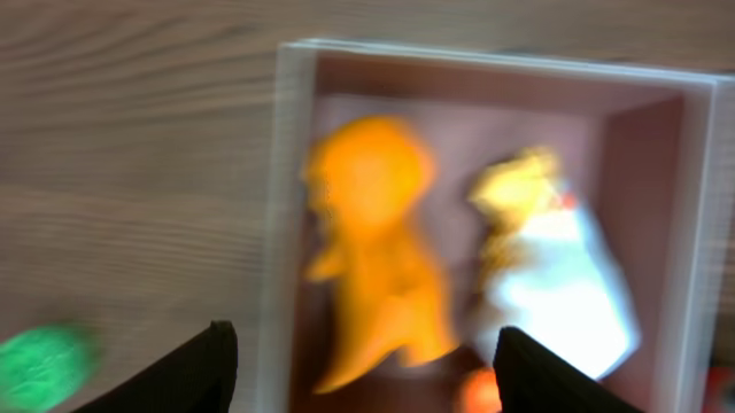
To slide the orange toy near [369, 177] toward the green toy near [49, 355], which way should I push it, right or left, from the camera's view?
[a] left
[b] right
[a]
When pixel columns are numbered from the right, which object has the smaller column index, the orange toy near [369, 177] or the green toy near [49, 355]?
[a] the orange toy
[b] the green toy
[a]
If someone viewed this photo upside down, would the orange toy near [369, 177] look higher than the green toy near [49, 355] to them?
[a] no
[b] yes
[a]
